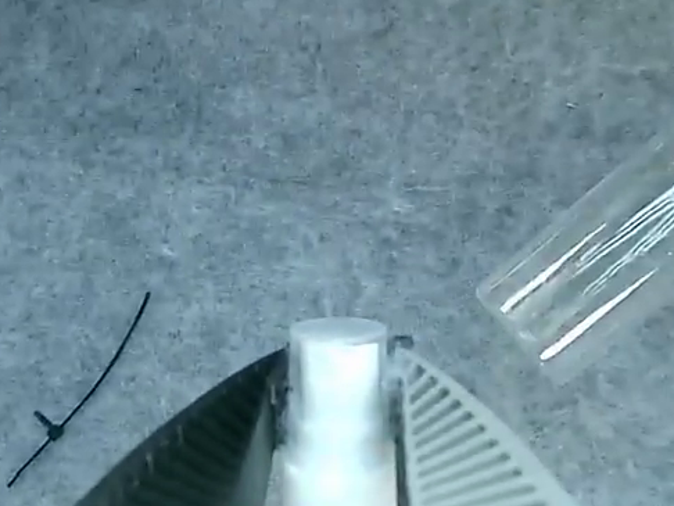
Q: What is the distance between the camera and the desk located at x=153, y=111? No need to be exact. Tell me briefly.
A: Roughly 23 centimetres from the viewpoint.
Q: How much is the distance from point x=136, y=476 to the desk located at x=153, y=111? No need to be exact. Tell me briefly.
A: Around 17 centimetres.
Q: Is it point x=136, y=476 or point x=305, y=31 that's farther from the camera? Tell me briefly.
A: The farther one is point x=305, y=31.
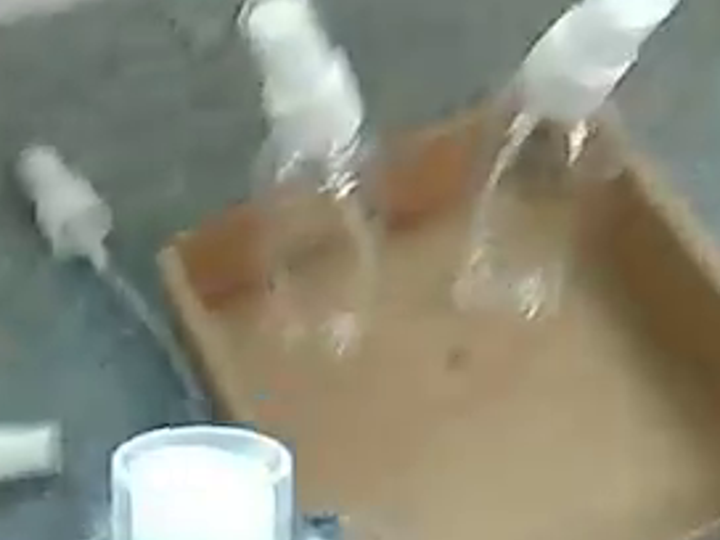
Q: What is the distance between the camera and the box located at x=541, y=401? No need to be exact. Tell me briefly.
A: Roughly 40 centimetres from the viewpoint.
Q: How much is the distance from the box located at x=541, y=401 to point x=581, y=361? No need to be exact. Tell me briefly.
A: Around 2 centimetres.
